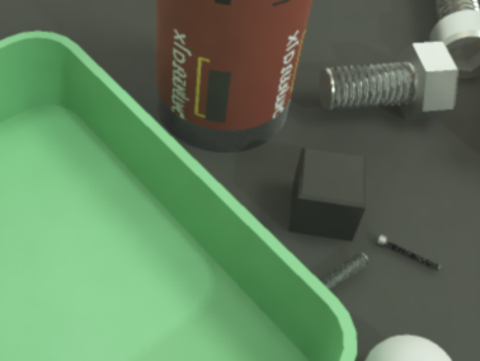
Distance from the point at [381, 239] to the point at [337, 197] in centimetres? 3.1 centimetres.
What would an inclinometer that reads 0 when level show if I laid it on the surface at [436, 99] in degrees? 60°.
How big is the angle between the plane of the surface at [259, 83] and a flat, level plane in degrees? 90°.
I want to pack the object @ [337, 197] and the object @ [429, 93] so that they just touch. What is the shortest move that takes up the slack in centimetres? 3.6 centimetres.
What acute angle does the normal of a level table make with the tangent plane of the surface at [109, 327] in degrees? 90°.
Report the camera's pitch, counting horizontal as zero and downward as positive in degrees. 52°.
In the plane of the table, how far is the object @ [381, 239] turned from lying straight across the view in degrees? 28°.
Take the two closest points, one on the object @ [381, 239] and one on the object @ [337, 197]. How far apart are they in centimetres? 0.9 centimetres.
